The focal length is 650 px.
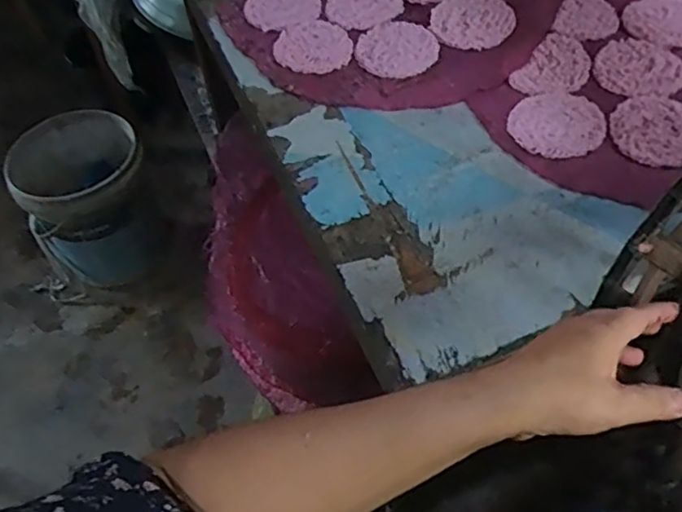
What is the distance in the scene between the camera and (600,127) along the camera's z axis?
1.799 ft

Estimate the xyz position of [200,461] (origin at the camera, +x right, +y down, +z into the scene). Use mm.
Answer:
(-76, 111, 348)

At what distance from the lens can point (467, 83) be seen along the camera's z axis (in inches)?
23.59

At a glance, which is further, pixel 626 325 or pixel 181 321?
pixel 181 321

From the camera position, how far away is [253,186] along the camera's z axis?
82.1cm

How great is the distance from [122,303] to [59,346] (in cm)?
18.0

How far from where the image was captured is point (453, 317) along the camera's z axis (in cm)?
44.8

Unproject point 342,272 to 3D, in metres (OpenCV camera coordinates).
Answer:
(0.001, 0.012, 0.475)

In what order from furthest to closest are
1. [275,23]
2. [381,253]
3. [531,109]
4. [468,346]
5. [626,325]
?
[275,23], [531,109], [381,253], [468,346], [626,325]

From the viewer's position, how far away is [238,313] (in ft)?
2.405

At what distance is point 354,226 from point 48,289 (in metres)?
1.398

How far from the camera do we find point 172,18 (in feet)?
4.675

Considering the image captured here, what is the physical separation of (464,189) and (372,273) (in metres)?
0.114

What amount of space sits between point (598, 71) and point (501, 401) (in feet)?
1.278

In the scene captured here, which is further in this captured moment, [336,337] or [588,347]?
[336,337]

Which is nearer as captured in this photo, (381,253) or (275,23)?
(381,253)

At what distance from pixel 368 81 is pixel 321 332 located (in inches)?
10.18

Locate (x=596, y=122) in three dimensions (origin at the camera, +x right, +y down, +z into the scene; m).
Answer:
(0.217, -0.113, 0.551)

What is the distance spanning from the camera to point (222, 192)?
861 mm

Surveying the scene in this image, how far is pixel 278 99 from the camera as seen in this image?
23.52 inches

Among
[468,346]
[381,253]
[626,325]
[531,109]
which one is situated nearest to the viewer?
[626,325]

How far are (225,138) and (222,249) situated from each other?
17.4cm

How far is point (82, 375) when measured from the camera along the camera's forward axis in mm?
1534
